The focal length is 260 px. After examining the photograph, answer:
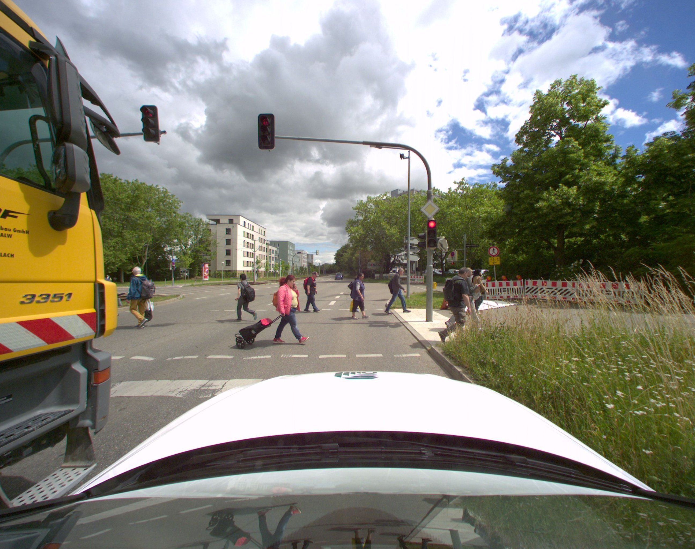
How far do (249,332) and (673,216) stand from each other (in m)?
16.3

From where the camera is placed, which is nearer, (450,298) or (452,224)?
(450,298)

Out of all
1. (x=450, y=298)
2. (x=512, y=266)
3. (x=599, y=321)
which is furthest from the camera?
(x=512, y=266)

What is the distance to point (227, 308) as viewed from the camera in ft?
38.8

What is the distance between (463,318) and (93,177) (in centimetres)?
470

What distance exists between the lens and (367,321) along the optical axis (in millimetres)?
8234

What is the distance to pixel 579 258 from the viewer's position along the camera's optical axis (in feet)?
50.9

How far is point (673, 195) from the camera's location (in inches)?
446

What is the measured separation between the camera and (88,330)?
164 centimetres

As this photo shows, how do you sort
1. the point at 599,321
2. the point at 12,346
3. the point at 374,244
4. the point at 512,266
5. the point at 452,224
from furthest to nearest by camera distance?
the point at 374,244 > the point at 452,224 > the point at 512,266 > the point at 599,321 > the point at 12,346

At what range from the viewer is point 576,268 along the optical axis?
13627mm

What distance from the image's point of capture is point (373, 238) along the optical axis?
4492cm

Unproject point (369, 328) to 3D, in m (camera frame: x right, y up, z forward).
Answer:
(0.49, -1.54, 7.28)

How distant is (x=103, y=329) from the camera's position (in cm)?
169

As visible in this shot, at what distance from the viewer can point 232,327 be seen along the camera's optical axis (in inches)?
298

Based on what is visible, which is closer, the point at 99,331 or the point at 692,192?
the point at 99,331

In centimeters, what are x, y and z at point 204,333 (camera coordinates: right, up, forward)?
(-386, -157, 679)

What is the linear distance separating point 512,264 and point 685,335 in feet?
54.1

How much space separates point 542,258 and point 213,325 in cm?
1801

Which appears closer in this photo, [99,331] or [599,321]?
[99,331]

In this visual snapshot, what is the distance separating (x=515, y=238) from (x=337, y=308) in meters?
15.4

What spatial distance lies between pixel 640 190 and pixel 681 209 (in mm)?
1592

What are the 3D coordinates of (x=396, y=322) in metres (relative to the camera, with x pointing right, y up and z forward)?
(1.34, -1.50, 7.94)
